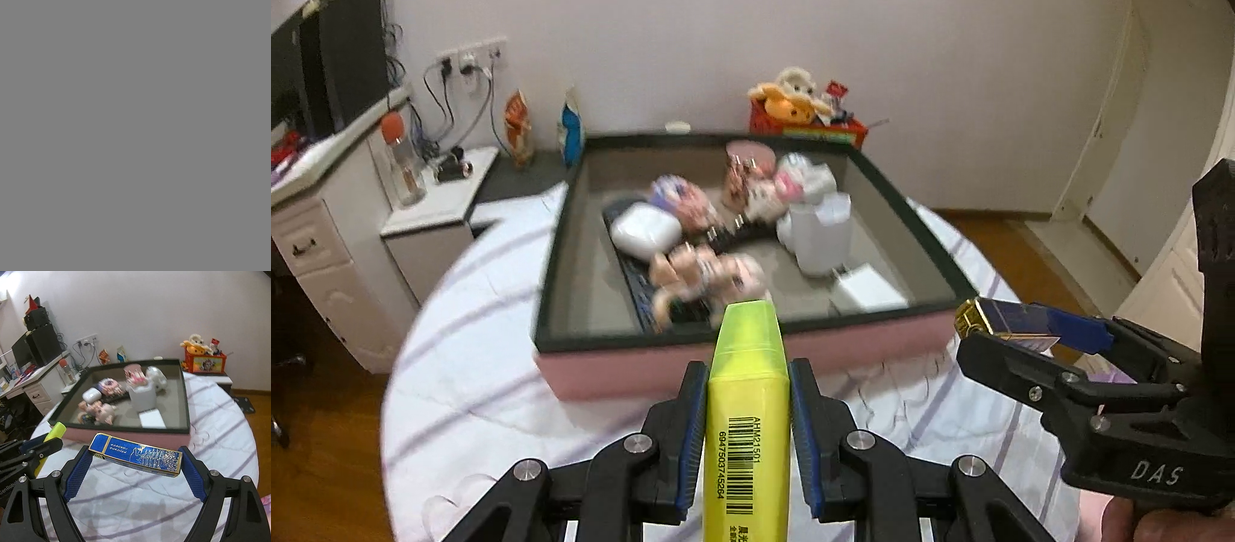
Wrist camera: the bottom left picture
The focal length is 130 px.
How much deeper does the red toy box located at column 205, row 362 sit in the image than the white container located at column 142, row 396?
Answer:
0.600 meters
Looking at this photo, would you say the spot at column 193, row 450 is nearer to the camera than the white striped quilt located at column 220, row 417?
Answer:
yes
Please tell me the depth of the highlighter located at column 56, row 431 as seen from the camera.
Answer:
0.153 meters
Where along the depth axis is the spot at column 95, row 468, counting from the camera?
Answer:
0.200 meters
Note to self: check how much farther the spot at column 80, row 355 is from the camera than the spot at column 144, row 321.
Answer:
0.267 meters
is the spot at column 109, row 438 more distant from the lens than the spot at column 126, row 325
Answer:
no
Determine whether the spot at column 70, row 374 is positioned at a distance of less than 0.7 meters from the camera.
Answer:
no
